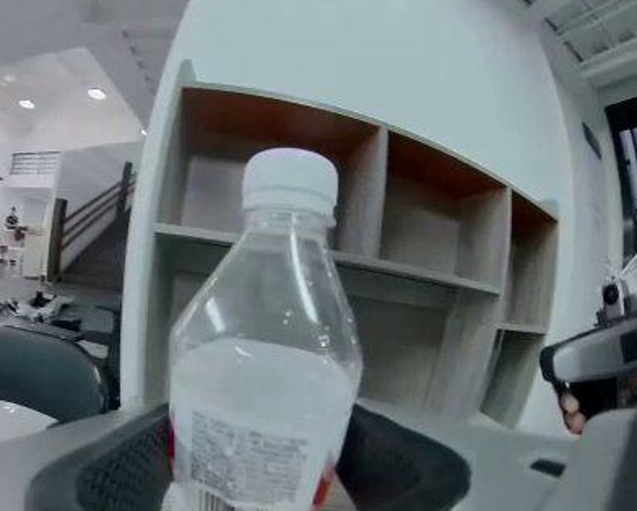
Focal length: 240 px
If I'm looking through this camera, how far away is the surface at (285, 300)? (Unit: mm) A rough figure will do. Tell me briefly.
Maybe 59 millimetres.
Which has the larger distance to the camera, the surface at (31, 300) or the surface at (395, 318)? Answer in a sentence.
The more distant is the surface at (31, 300).
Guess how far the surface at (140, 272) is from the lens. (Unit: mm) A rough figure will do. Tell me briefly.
Depth: 253 millimetres.
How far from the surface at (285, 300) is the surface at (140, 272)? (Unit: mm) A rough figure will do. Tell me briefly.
Looks like 287 millimetres.
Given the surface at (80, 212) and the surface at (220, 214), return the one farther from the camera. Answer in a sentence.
The surface at (80, 212) is further.
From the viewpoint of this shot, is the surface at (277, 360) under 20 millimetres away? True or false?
False.
